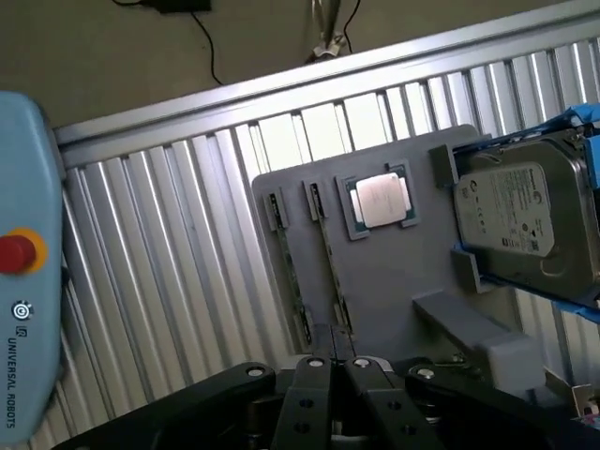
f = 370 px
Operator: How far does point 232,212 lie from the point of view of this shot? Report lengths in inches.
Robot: 13.3in.
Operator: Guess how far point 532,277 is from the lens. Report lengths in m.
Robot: 0.243m.
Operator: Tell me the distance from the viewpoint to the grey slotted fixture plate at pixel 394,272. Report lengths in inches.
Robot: 13.2in.
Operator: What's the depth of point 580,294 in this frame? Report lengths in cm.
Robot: 20.7cm.
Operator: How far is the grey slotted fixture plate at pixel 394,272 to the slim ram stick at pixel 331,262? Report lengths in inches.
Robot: 2.3in.
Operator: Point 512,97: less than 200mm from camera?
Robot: No.
